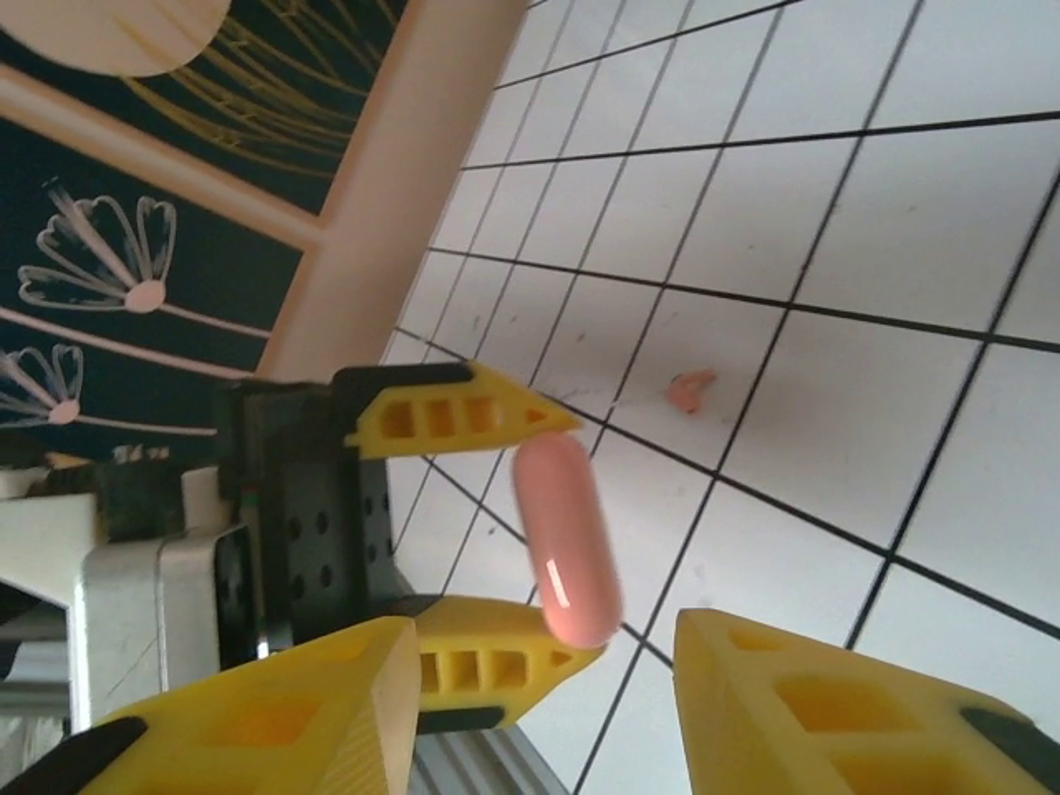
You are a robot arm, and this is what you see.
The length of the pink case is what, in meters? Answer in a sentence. The estimate for the length of the pink case is 0.058 m.
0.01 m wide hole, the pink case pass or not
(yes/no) no
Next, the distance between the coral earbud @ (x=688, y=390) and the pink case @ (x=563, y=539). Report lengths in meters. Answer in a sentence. The coral earbud and the pink case sit about 0.234 m from each other.
